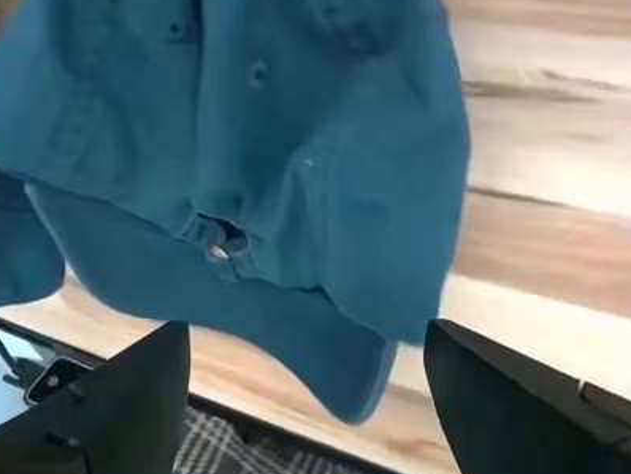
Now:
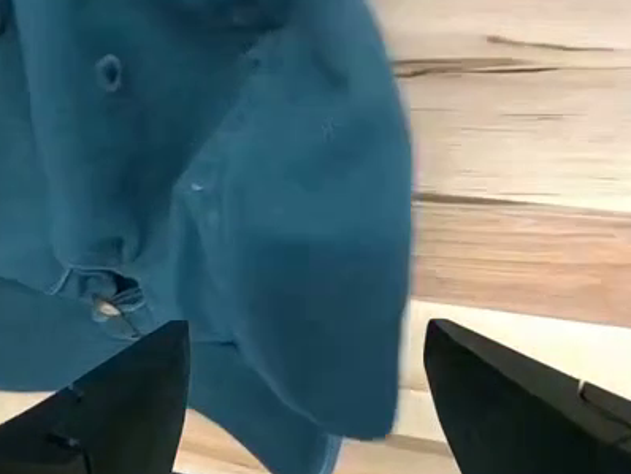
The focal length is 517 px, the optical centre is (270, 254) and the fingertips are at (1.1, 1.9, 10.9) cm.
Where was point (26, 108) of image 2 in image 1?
[193, 93]
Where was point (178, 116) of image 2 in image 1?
[301, 109]
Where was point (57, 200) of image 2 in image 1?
[203, 161]
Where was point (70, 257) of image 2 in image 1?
[202, 205]
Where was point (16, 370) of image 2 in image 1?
[136, 296]
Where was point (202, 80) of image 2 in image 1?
[322, 84]
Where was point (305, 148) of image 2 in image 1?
[392, 141]
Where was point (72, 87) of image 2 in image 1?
[233, 83]
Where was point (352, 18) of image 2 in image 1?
[439, 52]
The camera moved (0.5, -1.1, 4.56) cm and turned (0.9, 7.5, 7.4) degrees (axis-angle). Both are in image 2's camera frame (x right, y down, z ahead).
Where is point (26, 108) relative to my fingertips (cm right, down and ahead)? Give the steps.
Same point in image 1: (193, 93)
Lens distortion: small
With the camera's turn undone = (193, 93) rotated by (-0.9, -7.5, -7.4) degrees = (102, 113)
Shift in x = 102 - 26 = 76 px
Pixels from centre = 102 - 270 = -168 px
Depth = (focal length * move right - pixels from centre * move ahead) / shift = (517 * 0.5 - (-168) * 4.56) / 76 = (258.5 - (-766.08)) / 76 = 1024.58 / 76 = 13.5 cm
Right of the camera = (x - centre x) * depth / focal length = (26 - 270) * 13.5 / 517 = -6.4 cm
Down from the camera = (y - centre y) * depth / focal length = (108 - 254) * 13.5 / 517 = -3.8 cm
From the fingertips = (right, down, depth) - fingertips = (-6.4, -3.8, 13.5) - (1.1, 1.9, 10.9) = (-7.5, -5.7, 2.6) cm
Is that point where the fingertips would close? no
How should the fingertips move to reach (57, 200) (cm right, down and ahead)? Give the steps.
Same point in image 1: (203, 161)
Lens distortion: small
With the camera's turn undone = (203, 161) rotated by (-0.9, -7.5, -7.4) degrees = (122, 181)
Shift in x = 122 - 57 = 65 px
Pixels from centre = 122 - 270 = -148 px
Depth = (focal length * move right - pixels from centre * move ahead) / shift = (517 * 0.5 - (-148) * 4.56) / 65 = (258.5 - (-674.88)) / 65 = 933.38 / 65 = 14.4 cm
Right of the camera = (x - centre x) * depth / focal length = (57 - 270) * 14.4 / 517 = -5.9 cm
Down from the camera = (y - centre y) * depth / focal length = (200 - 254) * 14.4 / 517 = -1.5 cm
From the fingertips = (right, down, depth) - fingertips = (-5.9, -1.5, 14.4) - (1.1, 1.9, 10.9) = (-7.0, -3.4, 3.5) cm
Is that point where the fingertips would close? no
